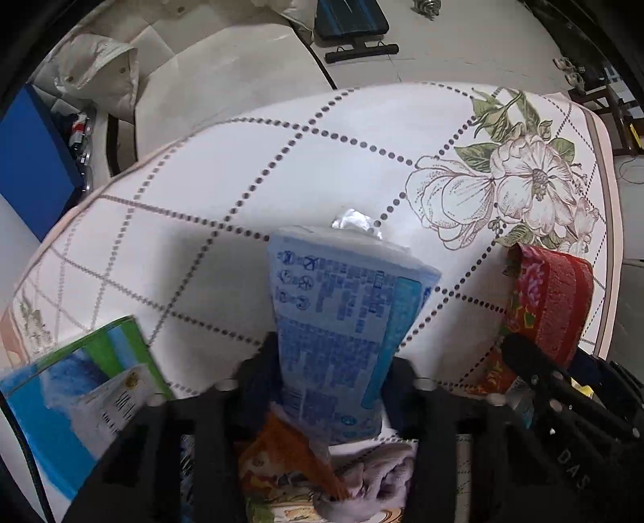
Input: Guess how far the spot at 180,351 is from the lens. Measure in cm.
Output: 12.2 centimeters from the camera.
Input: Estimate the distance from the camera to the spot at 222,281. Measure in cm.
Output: The depth is 11.4 centimeters.
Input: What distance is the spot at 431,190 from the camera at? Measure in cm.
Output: Around 10.8 centimeters.
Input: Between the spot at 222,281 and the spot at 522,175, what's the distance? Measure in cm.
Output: Best guess: 18.2 centimeters.
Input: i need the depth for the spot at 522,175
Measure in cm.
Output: Roughly 10.6 centimeters.
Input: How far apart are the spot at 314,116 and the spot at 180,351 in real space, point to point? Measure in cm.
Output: Looks like 14.6 centimeters.
